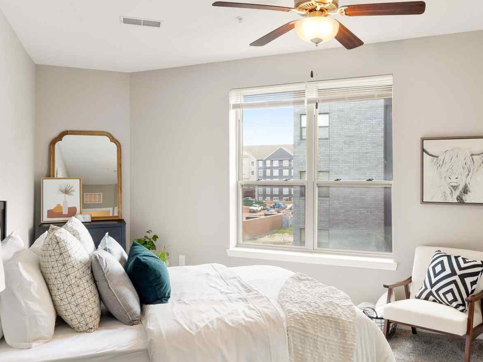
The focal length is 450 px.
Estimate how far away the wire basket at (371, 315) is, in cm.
395.5
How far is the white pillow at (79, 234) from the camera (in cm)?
272.7
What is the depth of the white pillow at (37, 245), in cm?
251.0
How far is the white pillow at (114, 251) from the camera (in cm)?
296.5
